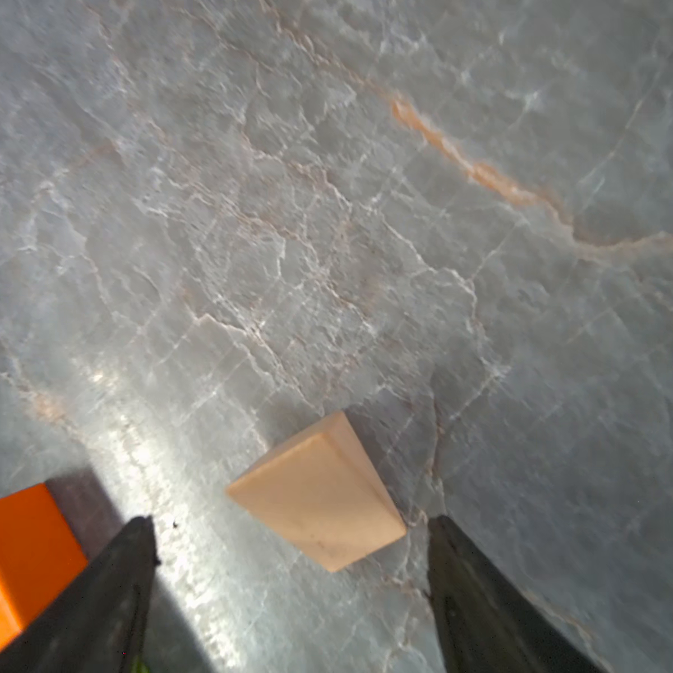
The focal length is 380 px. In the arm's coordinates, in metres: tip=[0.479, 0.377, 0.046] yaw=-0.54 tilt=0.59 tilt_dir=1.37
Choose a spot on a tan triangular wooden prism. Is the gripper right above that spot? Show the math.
Tan triangular wooden prism: pixel (310, 489)
Spot straight below the gripper: (294, 526)
Error right in the image ≈ 0.005 m
Error up in the image ≈ 0.011 m
Image right, in the arm's axes = (cos(yaw), sin(yaw)) = (cos(-0.54), sin(-0.54)) = (0.858, -0.514)
Image up, in the arm's axes = (-sin(yaw), cos(yaw)) = (0.514, 0.858)
Move = error right × image right + error up × image up = 0.005 × (0.858, -0.514) + 0.011 × (0.514, 0.858) = (0.010, 0.007) m
Target = tip + move = (0.479, 0.377) + (0.010, 0.007) = (0.489, 0.384) m
Distance to move = √(0.010² + 0.007²) = 0.012 m
Lined up (within 0.02 m)? 0.012 < 0.02, so yes
